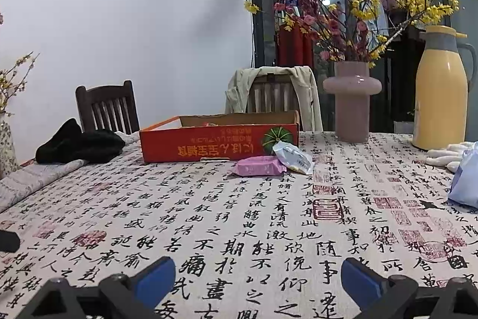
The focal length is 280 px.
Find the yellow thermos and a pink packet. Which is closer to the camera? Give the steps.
Yellow thermos: pixel (441, 88), depth ≈ 50.3 cm
Pink packet: pixel (260, 166), depth ≈ 43.6 cm
Depths: 43.6 < 50.3
Closer to the camera: pink packet
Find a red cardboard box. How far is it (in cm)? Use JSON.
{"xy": [217, 147], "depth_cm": 52.7}
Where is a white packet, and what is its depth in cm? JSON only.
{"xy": [294, 158], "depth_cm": 45.2}
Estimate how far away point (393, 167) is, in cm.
46.6
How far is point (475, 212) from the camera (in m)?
0.288
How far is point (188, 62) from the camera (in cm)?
189.2
